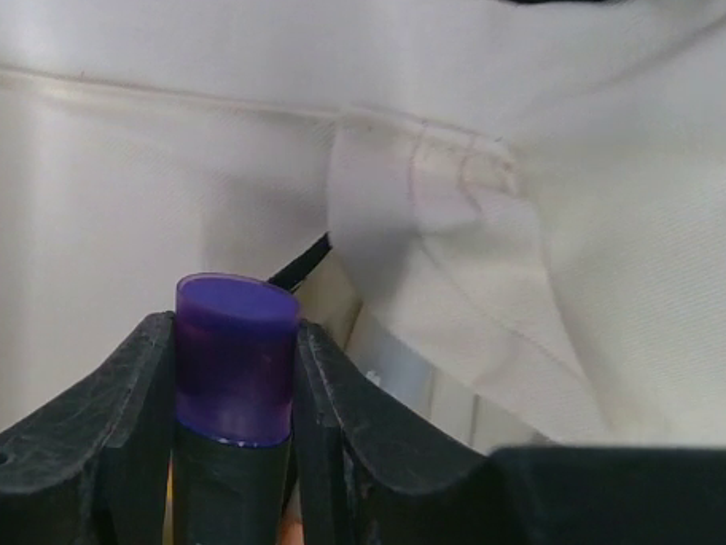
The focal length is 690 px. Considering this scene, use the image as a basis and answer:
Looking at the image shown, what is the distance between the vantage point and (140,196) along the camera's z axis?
18.7cm

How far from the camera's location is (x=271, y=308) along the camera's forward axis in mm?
140

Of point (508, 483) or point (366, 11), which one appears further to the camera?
point (366, 11)

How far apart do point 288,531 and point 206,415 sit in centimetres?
4.6

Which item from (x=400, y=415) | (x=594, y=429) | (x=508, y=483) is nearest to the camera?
(x=508, y=483)

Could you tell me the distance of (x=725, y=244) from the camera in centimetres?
17.5

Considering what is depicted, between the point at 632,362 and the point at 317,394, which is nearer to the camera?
the point at 317,394

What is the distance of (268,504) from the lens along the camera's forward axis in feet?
0.52

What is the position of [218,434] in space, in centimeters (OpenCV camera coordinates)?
(-3.1, 3.5, 14.5)

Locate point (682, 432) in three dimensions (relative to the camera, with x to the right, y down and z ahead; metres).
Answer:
(0.079, 0.040, 0.189)

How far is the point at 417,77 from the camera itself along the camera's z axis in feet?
0.56

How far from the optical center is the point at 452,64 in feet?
0.55

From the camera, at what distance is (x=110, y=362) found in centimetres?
11.0

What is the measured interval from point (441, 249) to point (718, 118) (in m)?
0.07

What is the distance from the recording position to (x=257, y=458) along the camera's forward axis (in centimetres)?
14.9

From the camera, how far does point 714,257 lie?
0.578ft

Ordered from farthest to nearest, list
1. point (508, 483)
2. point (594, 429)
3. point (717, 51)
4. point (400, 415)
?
point (594, 429), point (717, 51), point (400, 415), point (508, 483)

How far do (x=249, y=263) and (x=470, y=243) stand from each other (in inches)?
2.30

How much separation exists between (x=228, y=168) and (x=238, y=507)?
8.7 cm

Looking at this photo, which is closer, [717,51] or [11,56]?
[717,51]

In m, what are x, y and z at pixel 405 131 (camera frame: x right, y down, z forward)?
(0.009, -0.034, 0.170)

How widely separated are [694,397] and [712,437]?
0.035 ft

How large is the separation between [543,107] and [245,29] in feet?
0.25
